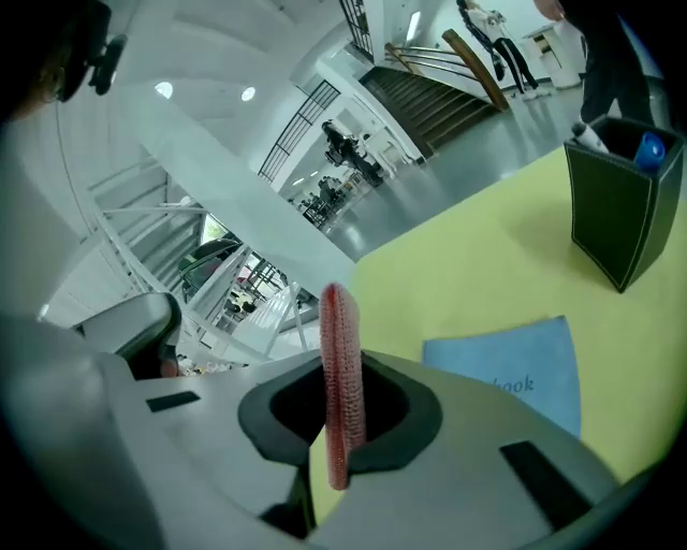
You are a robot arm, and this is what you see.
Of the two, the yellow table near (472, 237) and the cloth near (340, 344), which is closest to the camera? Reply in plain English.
The cloth.
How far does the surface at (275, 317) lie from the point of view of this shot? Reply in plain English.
Maybe 91.3 centimeters.
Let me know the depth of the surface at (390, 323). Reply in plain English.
Roughly 23.6 centimeters from the viewpoint.
